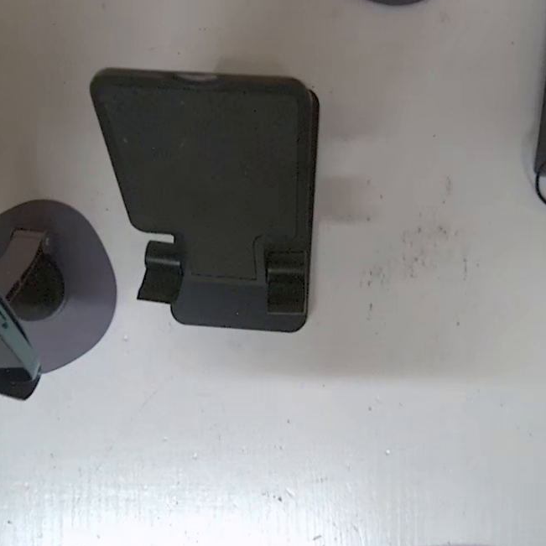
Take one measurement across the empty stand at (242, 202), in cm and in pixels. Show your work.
True span ≈ 7.0 cm
Edge pixels: (122, 196), (314, 206)
Apparent span = √((314 - 122)² + (206 - 196)²) = 192 px
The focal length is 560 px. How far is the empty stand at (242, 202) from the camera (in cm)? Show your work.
Depth = focal length · true span / apparent span = 560 · 7.0 / 192 = 20.4 cm
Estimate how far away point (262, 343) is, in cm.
29.1
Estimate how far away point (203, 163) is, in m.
0.190
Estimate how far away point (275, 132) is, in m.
0.177
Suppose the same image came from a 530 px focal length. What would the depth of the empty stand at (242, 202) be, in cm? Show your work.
Depth = focal length · true span / apparent span = 530 · 7.0 / 192 = 19.3 cm
